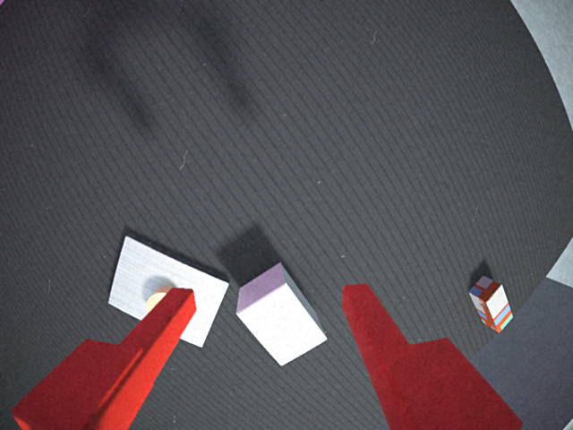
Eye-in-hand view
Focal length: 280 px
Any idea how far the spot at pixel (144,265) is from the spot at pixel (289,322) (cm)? 13.4 cm
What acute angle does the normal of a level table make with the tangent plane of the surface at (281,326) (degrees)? 90°
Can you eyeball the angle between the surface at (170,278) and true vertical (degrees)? 90°
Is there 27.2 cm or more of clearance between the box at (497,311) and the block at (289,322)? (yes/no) No
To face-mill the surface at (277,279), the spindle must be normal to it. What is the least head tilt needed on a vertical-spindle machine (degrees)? 90°
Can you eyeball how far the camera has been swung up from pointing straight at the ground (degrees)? 10°
